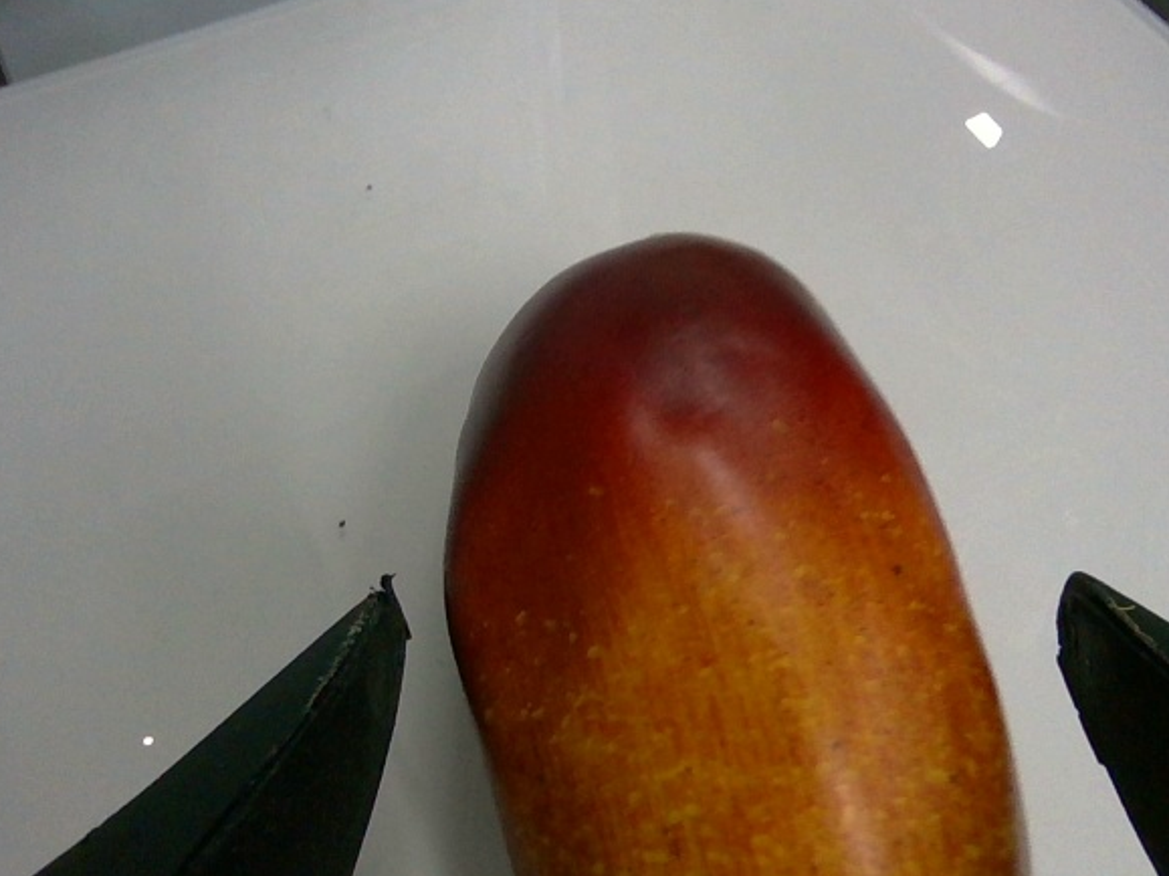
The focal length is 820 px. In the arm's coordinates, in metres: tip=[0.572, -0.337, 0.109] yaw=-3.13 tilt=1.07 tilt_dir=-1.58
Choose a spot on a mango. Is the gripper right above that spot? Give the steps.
Mango: at (717, 614)
Going straight down, the gripper lands at: (725, 611)
Error right in the image ≈ -0.003 m
Error up in the image ≈ -0.008 m
Image right, in the arm's axes = (cos(yaw), sin(yaw)) = (cos(-3.13), sin(-3.13)) = (-1.000, -0.012)
Image up, in the arm's axes = (-sin(yaw), cos(yaw)) = (0.012, -1.000)
Move = error right · image right + error up · image up = -0.003 · (-1.000, -0.012) + (-0.008) · (0.012, -1.000) = (0.003, 0.008) m
Goal = tip + move = (0.572, -0.337) + (0.003, 0.008) = (0.575, -0.329) m
Length of the move = √(0.003² + 0.008²) = 0.009 m
Lined up (within 0.02 m)? 0.009 < 0.02, so yes
